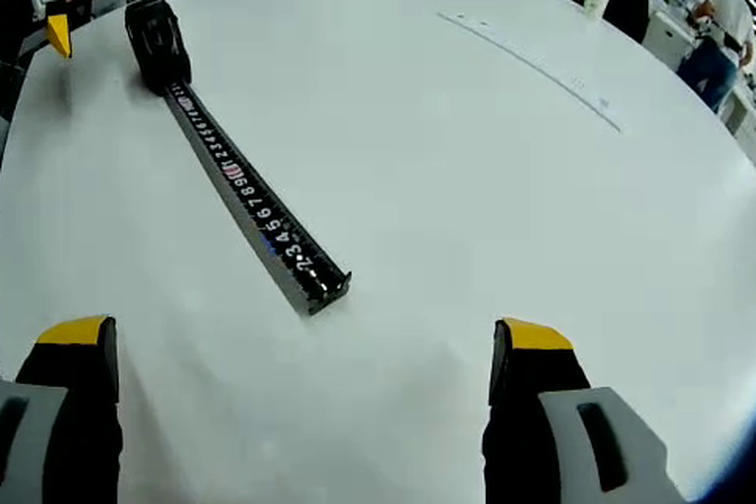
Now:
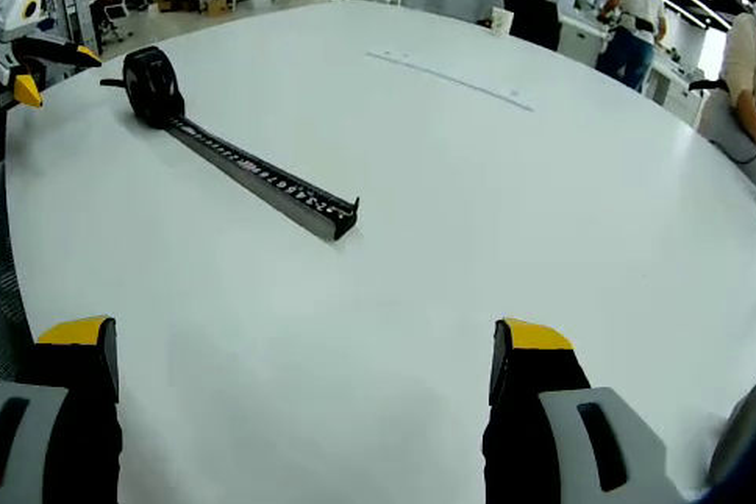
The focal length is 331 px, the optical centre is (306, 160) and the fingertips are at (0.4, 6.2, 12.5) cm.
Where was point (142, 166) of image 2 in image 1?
[136, 139]
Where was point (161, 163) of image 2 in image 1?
[154, 137]
